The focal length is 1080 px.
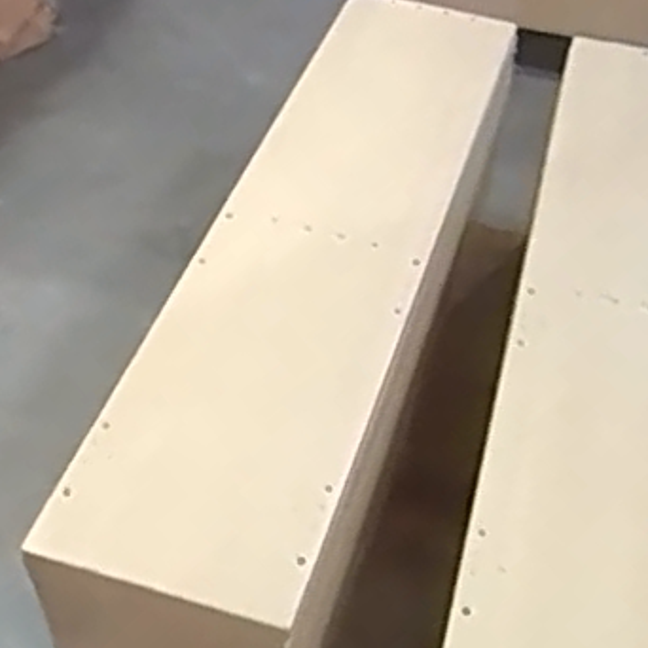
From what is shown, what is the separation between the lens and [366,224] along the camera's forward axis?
1.00m

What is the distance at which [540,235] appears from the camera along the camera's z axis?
1005mm

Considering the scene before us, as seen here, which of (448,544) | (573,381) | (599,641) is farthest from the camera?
(448,544)

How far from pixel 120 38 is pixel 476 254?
938 mm

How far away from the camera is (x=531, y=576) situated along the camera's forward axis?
2.475 feet

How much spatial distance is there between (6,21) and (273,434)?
1431 mm

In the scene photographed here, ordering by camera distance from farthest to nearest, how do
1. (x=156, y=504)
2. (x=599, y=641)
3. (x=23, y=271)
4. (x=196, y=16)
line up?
(x=196, y=16)
(x=23, y=271)
(x=156, y=504)
(x=599, y=641)

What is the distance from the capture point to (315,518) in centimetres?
78.8

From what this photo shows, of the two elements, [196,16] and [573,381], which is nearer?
[573,381]

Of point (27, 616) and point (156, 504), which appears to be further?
point (27, 616)

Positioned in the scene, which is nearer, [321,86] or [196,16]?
[321,86]

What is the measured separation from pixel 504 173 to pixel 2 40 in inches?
39.97

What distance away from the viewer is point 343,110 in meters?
1.15

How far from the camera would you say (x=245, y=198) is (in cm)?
103.1

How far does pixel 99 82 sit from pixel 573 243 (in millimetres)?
1198

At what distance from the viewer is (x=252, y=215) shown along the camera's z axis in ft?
3.32

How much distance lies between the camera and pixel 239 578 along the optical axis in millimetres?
745

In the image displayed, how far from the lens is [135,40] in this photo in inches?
80.61

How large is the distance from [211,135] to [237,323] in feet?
3.26

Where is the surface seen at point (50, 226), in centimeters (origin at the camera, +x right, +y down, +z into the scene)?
(-44.0, -15.7, 176.2)

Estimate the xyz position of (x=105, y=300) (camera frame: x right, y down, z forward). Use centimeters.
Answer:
(-33.0, -3.6, 165.2)

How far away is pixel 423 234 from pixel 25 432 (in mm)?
725

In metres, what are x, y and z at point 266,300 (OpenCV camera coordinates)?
(-0.050, -0.021, 0.944)
